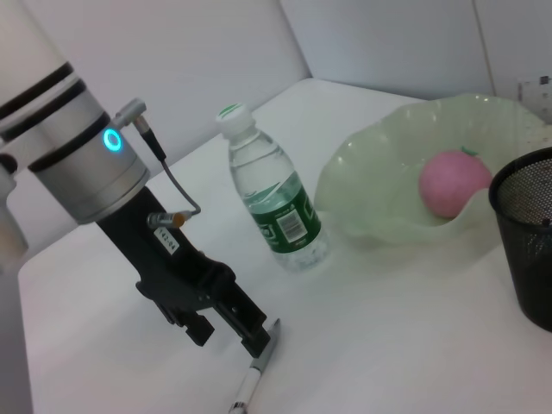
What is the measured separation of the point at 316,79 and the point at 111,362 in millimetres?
601

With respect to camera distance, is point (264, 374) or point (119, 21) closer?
point (264, 374)

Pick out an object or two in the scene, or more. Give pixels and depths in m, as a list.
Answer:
- bottle [273,203]: 0.487 m
- peach [454,182]: 0.463 m
- fruit plate [371,172]: 0.578 m

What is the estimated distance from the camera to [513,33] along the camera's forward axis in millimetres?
528

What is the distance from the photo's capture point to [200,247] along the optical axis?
0.651m

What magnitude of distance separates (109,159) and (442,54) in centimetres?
44.5

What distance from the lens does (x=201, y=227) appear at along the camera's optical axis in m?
0.692

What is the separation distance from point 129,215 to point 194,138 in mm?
567

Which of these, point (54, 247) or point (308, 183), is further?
point (54, 247)

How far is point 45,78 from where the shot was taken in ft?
1.038

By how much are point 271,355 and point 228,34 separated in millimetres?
597

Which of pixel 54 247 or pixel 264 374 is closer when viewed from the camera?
pixel 264 374

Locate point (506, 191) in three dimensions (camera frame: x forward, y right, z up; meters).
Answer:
(0.362, 0.154, 0.012)

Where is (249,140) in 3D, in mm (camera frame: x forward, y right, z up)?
(472, -29, 62)

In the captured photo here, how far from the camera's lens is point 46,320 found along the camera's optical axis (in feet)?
2.201

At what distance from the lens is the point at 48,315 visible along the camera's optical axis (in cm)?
67.9

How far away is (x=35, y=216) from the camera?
843 millimetres

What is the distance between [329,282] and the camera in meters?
0.503
